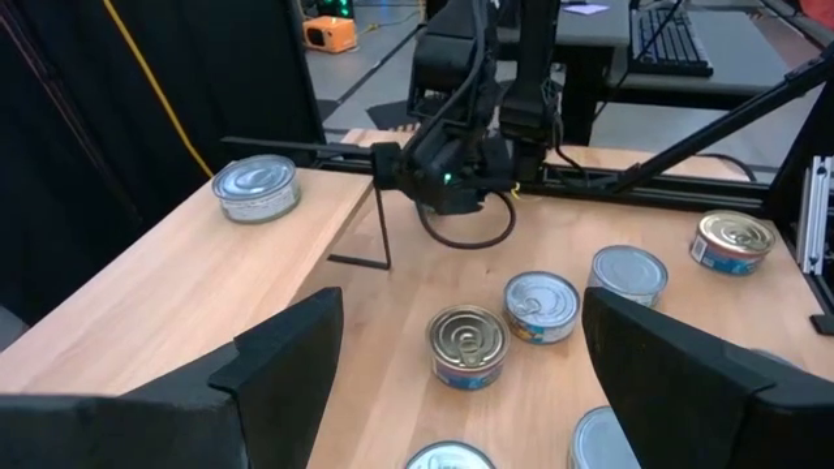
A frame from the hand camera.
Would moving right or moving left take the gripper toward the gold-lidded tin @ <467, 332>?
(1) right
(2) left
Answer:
1
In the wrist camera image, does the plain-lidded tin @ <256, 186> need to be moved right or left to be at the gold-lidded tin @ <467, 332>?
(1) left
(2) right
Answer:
2
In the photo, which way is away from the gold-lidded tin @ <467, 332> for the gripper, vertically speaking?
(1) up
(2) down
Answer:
1
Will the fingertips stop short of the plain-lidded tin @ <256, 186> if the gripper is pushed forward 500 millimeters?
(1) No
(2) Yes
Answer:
1
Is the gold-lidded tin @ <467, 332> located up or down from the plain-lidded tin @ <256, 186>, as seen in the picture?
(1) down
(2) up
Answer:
1
